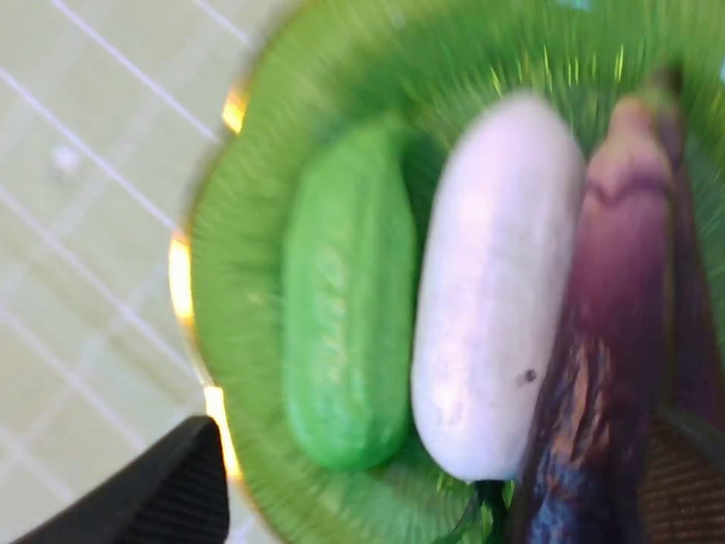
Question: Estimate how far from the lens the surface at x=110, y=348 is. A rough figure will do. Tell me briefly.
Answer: It's roughly 28 cm from the lens.

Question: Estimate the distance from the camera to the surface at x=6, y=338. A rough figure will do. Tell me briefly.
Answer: It's 29 cm away.

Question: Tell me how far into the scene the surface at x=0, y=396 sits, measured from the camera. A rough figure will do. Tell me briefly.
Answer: It's 29 cm away.

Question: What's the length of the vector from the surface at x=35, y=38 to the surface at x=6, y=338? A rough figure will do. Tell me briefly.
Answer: About 12 cm.

